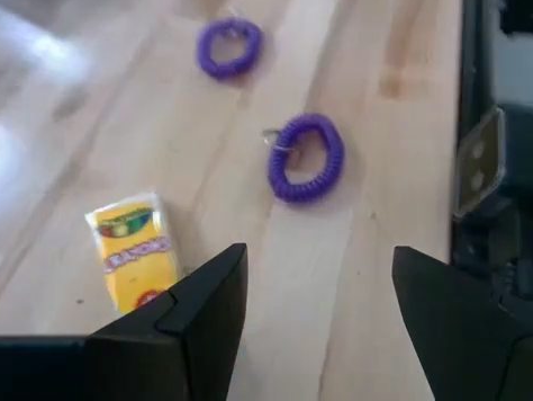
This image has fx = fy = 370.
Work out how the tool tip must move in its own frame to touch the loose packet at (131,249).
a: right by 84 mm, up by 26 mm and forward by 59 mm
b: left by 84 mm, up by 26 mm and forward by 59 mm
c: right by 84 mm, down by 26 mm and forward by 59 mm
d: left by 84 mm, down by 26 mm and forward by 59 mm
d
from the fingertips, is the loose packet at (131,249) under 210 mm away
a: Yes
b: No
a
